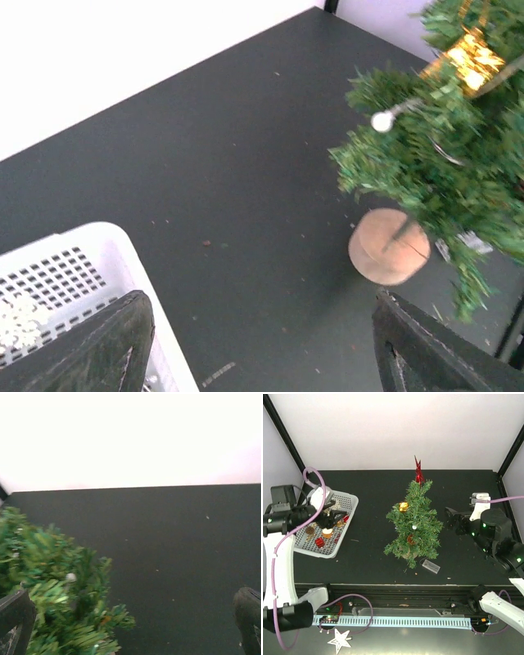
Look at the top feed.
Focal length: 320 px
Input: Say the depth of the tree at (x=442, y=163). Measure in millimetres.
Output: 273 millimetres
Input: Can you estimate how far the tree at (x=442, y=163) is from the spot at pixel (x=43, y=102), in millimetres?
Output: 575 millimetres
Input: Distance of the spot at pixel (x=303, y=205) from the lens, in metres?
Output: 0.508 metres
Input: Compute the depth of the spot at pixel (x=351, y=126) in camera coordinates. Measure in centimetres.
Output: 61.4 centimetres
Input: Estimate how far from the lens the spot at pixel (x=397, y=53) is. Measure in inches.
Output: 30.2 inches
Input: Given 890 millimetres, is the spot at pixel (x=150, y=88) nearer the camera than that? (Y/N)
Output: Y
